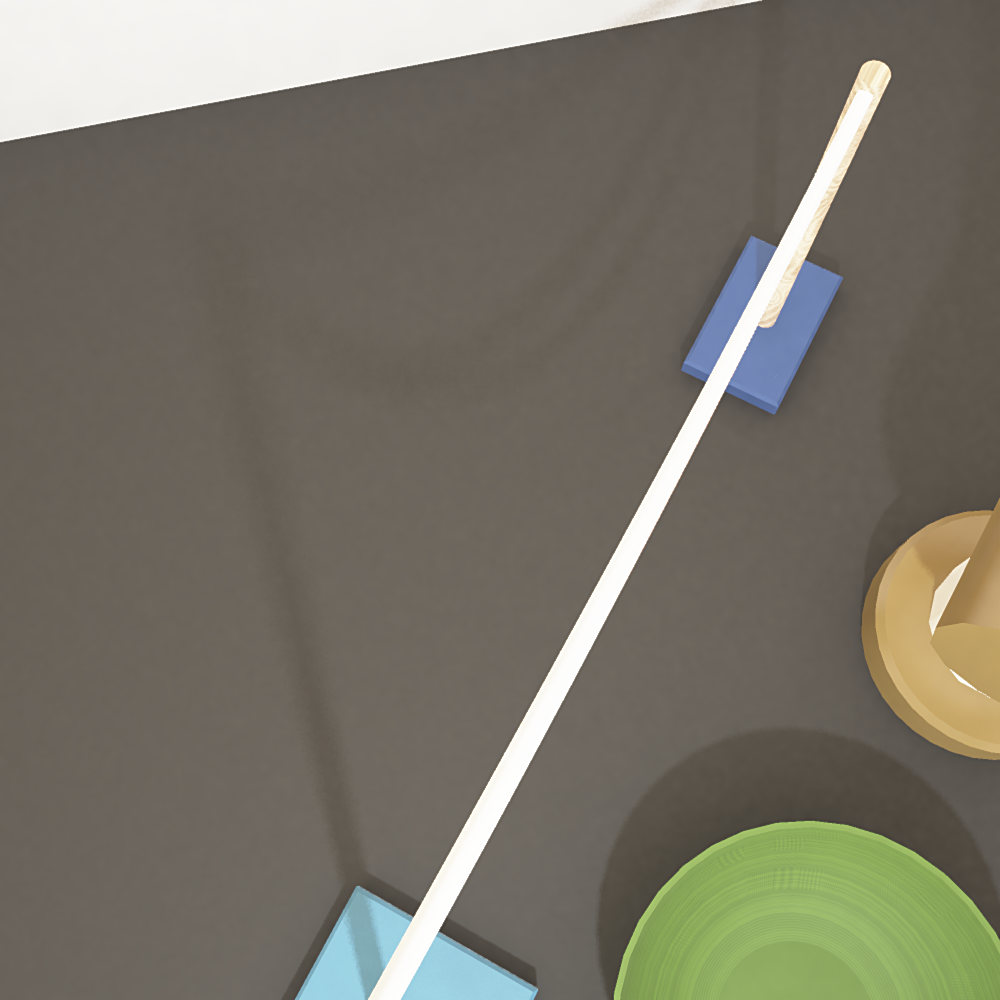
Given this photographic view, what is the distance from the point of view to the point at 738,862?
0.611 metres

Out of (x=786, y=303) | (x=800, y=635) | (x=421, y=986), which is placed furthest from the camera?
(x=786, y=303)

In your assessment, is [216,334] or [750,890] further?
[216,334]

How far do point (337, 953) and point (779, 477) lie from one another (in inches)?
14.16

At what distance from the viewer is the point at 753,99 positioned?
2.583ft

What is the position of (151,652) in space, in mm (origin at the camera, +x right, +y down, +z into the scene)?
(-196, 86, 678)

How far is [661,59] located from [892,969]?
1.867 ft

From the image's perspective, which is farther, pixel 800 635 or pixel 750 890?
pixel 800 635

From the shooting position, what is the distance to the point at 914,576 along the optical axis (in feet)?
2.142

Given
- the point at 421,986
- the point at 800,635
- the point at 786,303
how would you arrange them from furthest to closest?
the point at 786,303 → the point at 800,635 → the point at 421,986

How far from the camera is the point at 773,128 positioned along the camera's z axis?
78.0cm

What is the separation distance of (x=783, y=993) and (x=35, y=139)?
681 mm

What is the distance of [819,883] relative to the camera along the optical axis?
0.622m

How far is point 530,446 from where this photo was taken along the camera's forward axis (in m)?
0.715

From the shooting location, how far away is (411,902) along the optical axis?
63.7cm

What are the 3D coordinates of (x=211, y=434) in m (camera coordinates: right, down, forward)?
(-0.172, -0.039, 0.718)

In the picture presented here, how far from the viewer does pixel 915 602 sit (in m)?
0.648

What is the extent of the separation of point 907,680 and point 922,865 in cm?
9.7

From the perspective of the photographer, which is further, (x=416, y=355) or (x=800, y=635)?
(x=416, y=355)

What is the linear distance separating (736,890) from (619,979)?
85 mm

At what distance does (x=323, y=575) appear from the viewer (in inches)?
27.22

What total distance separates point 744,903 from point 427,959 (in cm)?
16.6

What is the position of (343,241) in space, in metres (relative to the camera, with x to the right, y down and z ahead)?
(-0.098, -0.162, 0.757)
